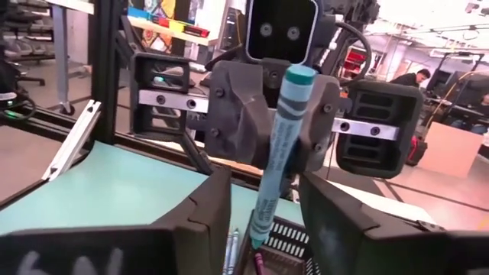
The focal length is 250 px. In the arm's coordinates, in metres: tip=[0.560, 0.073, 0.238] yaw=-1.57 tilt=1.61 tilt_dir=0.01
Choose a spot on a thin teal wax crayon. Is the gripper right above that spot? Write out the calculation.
Thin teal wax crayon: at (276, 165)
Where the gripper would land: (273, 181)
Gap right in the image ~ 0.001 m
Gap up in the image ~ 0.010 m
Image right, in the arm's axes = (cos(yaw), sin(yaw)) = (cos(-1.57), sin(-1.57)) = (0.001, -1.000)
Image up, in the arm's axes = (-sin(yaw), cos(yaw)) = (1.000, 0.001)
Move = gap right * image right + gap up * image up = 0.001 * (0.001, -1.000) + 0.010 * (1.000, 0.001) = (0.010, -0.001) m
Goal = tip + move = (0.560, 0.073) + (0.010, -0.001) = (0.570, 0.072) m
Distance to move = sqrt(0.010**2 + (-0.001)**2) = 0.010 m
Lined up (within 0.02 m)? 0.010 < 0.02, so yes
